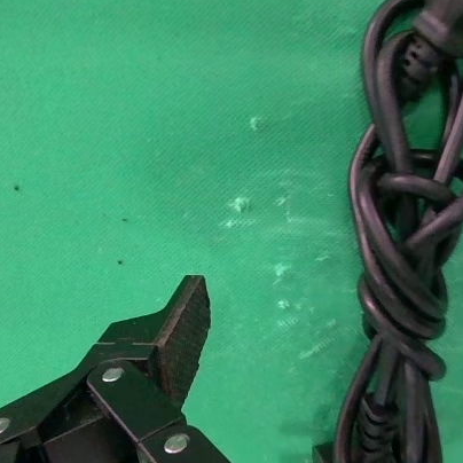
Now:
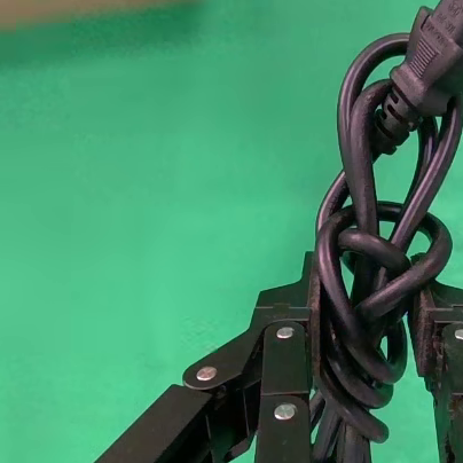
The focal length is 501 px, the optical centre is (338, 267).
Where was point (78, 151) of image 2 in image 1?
out of view
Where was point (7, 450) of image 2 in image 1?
out of view
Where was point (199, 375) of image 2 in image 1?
on the gripper
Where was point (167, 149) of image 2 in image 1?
out of view
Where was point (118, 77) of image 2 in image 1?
out of view
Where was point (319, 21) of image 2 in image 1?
out of view
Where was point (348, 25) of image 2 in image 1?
out of view
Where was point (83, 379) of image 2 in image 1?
out of view
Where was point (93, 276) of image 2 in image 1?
out of view
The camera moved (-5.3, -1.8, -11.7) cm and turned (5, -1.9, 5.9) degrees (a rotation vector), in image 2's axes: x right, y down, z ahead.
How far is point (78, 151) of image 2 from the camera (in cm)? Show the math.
Match in image 1: out of view, so can't triangulate
Depth by eye ≈ 30.4 cm
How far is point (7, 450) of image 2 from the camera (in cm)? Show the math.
Match in image 1: out of view, so can't triangulate
Depth by eye ≈ 34.7 cm
